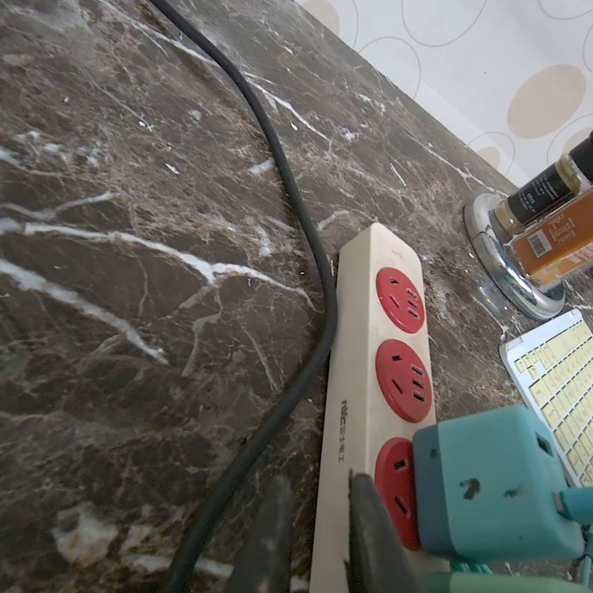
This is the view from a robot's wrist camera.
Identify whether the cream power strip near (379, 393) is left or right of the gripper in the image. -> right
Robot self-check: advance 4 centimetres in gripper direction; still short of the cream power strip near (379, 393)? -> yes
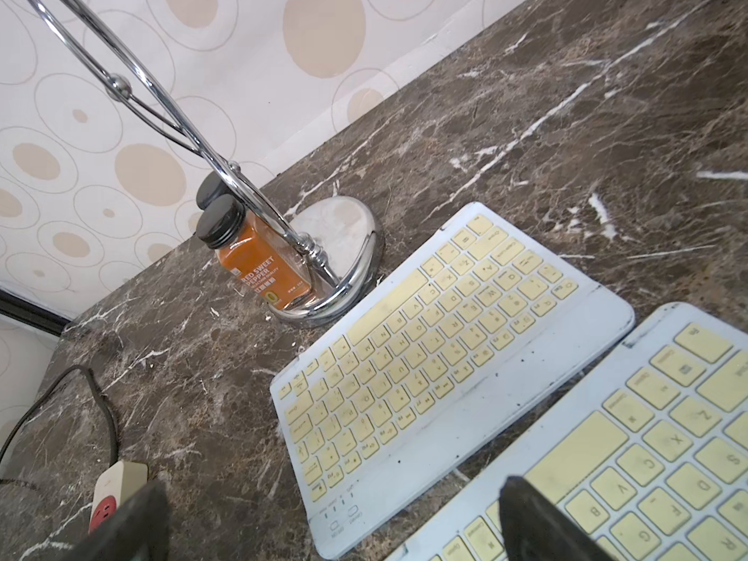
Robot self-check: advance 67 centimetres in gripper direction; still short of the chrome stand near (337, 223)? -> no
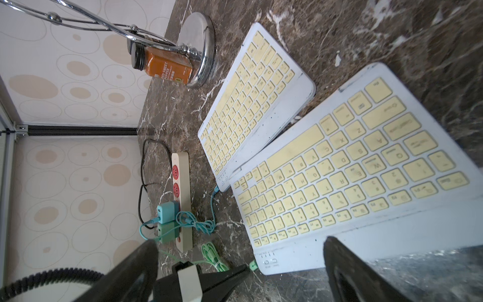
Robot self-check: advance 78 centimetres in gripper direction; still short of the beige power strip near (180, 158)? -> no
